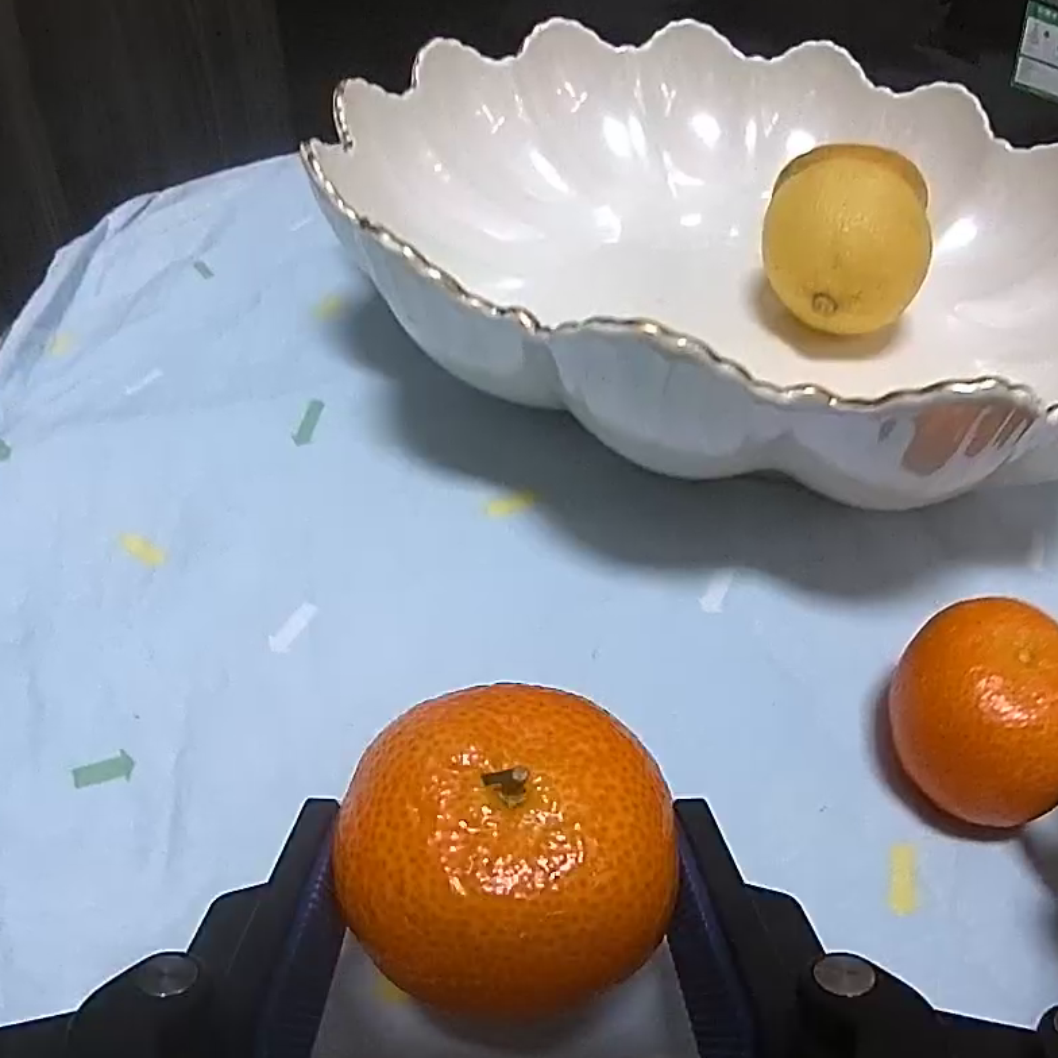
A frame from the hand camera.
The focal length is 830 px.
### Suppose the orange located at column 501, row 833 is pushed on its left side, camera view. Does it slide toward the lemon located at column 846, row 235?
yes

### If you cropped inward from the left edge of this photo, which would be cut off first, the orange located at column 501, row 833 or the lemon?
the orange

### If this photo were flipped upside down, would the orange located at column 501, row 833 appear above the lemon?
yes

